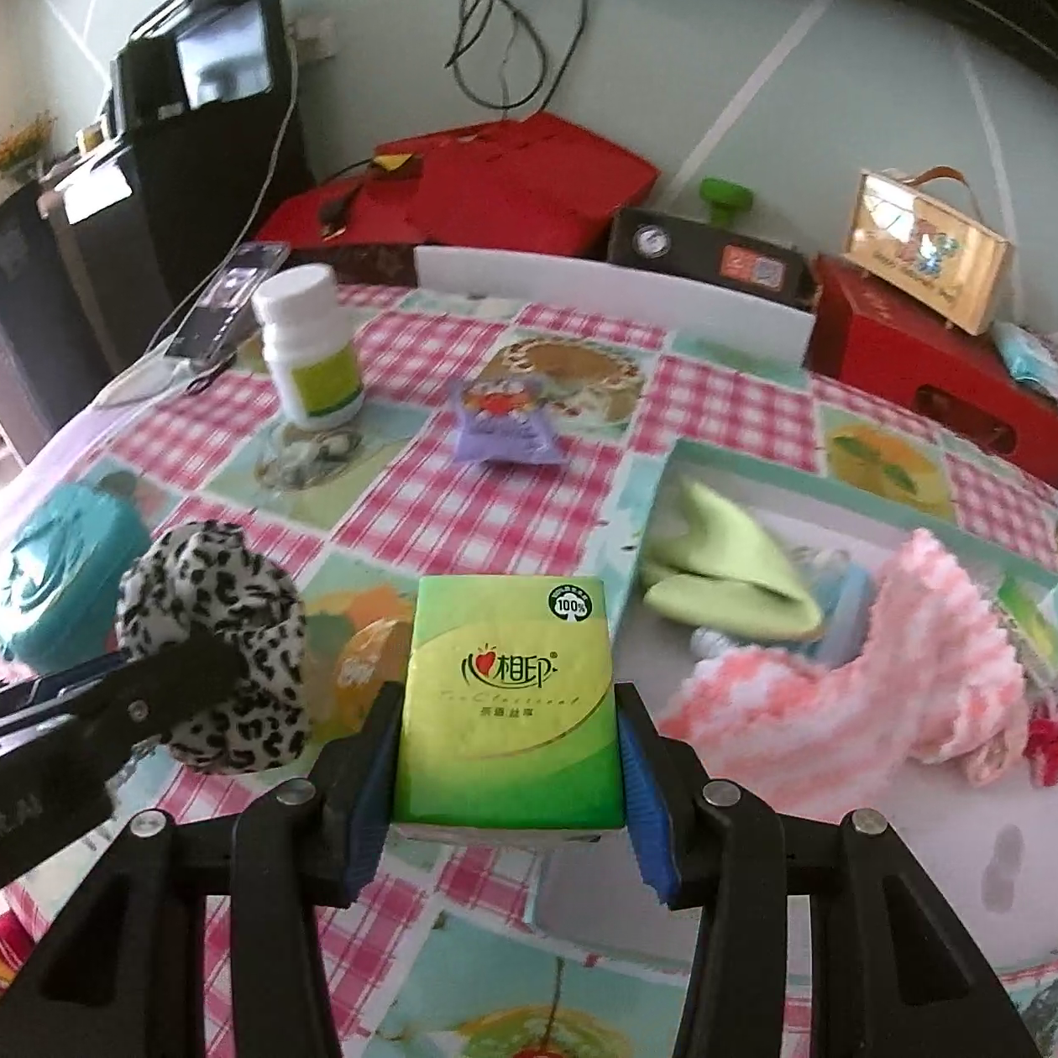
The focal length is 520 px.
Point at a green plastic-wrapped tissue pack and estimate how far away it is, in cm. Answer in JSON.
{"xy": [505, 706], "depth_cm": 10.2}
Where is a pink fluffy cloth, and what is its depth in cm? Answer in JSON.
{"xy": [904, 639], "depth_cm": 15.4}
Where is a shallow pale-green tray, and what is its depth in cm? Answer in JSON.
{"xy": [745, 463], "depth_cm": 24.3}
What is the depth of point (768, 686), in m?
0.149
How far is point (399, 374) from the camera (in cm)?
35.9
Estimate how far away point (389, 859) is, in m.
0.161
